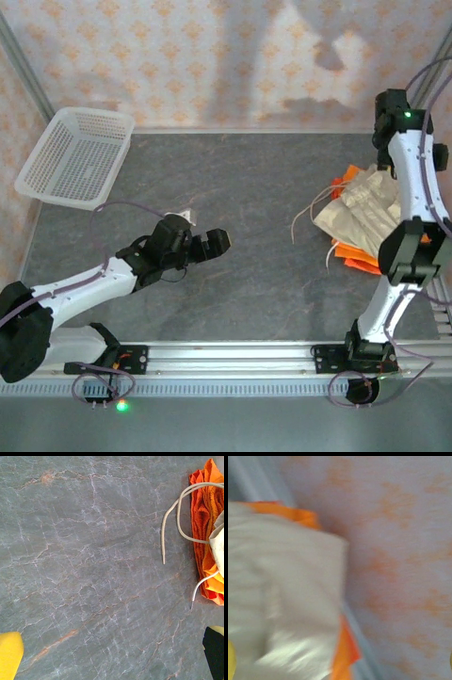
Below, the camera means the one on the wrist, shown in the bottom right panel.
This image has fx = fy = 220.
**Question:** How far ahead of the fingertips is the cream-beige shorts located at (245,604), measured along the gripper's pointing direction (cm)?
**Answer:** about 9.9 cm

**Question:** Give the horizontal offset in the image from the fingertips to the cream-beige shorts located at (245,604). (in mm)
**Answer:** left 90 mm

